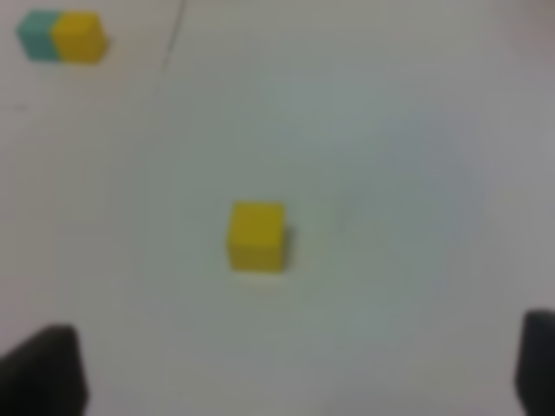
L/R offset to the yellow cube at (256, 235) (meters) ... left by 0.011
